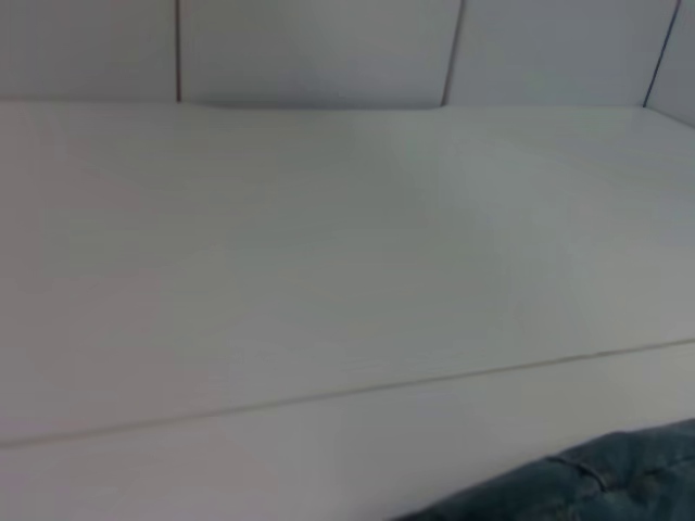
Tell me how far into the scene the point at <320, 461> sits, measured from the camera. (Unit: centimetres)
The point at <320, 461> sits about 36 cm away.
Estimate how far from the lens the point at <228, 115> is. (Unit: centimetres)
88 cm or so.
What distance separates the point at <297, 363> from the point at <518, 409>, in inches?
Approximately 6 in.
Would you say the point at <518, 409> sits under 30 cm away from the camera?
No
